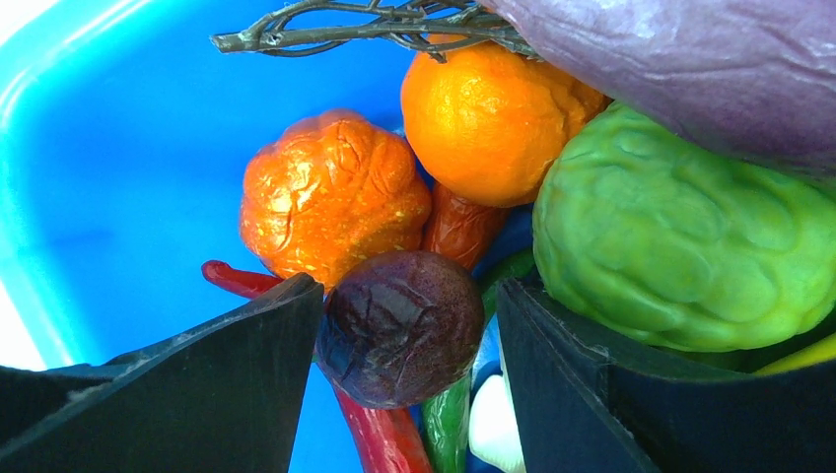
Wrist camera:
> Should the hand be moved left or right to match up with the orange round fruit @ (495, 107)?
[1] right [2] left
[1]
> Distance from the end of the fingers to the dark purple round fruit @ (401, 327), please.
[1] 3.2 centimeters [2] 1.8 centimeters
[2]
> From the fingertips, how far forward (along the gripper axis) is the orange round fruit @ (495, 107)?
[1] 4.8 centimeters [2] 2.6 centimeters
[2]
